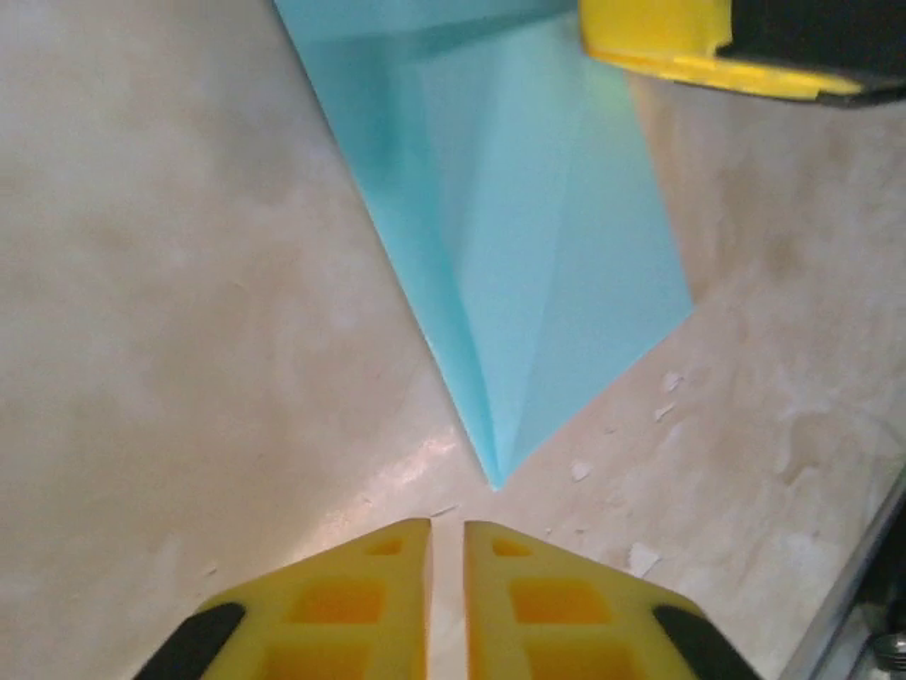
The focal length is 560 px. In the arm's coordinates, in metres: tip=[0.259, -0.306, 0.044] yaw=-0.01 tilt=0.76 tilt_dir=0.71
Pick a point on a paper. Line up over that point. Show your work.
Paper: at (524, 241)
Spot straight below the gripper: (363, 505)
Offset right in the image ≈ 0.043 m
Offset up in the image ≈ 0.062 m
Image right, in the arm's axes = (cos(yaw), sin(yaw)) = (cos(-0.01), sin(-0.01)) = (1.000, -0.010)
Image up, in the arm's axes = (-sin(yaw), cos(yaw)) = (0.010, 1.000)
Move = offset right · image right + offset up · image up = 0.043 · (1.000, -0.010) + 0.062 · (0.010, 1.000) = (0.044, 0.062) m
New position = tip + move = (0.259, -0.306) + (0.044, 0.062) = (0.303, -0.244) m
Distance to move = √(0.044² + 0.062²) = 0.076 m
Lined up already (within 0.02 m)? 0.076 ≥ 0.02, so no
